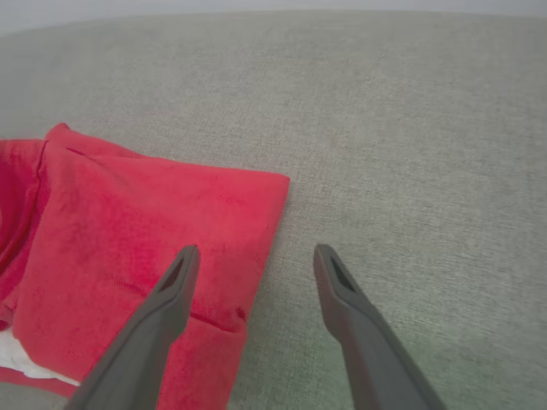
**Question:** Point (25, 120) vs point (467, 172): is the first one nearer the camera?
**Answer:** No

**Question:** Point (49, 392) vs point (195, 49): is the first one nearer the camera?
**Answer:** Yes

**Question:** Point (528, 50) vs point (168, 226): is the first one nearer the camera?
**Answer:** No

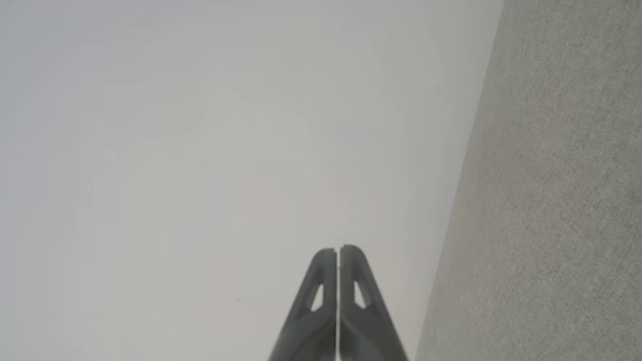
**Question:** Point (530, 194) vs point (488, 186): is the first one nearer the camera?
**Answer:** Yes

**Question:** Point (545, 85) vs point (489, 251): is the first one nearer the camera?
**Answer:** Yes

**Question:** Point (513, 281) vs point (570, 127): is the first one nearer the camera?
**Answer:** No

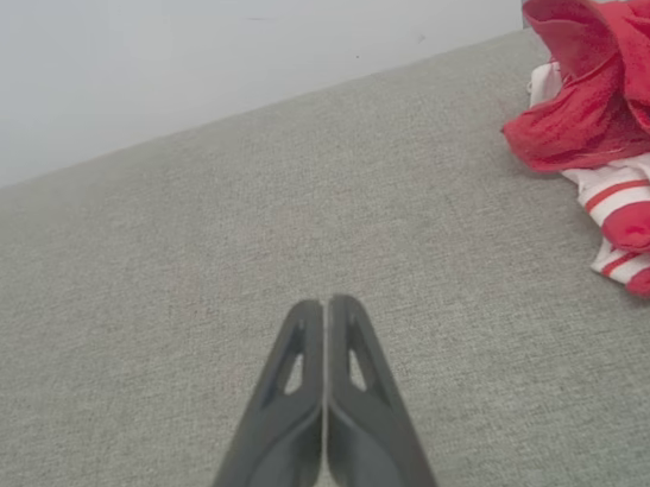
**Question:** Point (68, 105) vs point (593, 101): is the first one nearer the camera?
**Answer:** No

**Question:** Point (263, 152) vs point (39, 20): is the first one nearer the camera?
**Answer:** Yes

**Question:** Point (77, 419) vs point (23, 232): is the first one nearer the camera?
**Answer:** Yes

